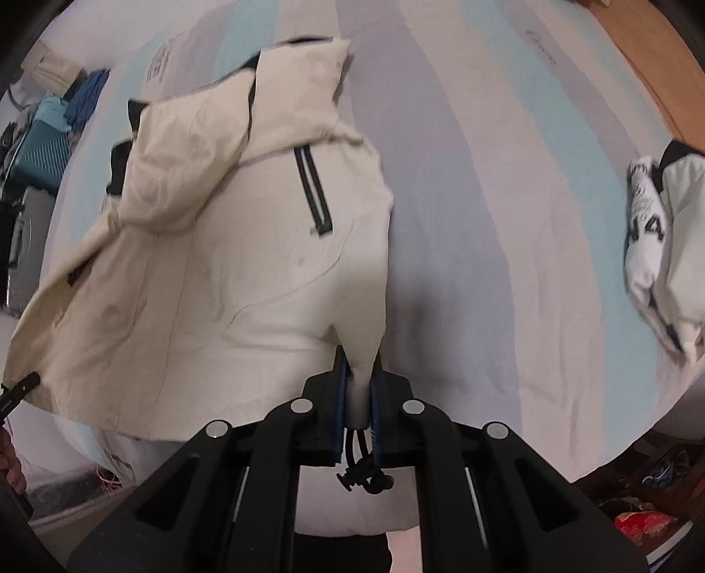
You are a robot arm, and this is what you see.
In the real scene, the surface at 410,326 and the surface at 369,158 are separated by 7.3 inches, point to point.
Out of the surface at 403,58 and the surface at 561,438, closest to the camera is the surface at 561,438.
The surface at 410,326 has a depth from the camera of 10.1 inches.
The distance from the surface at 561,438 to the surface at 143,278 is 22.9 inches.
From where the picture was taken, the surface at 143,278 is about 11.4 inches away.
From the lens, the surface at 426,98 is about 11.6 inches away.
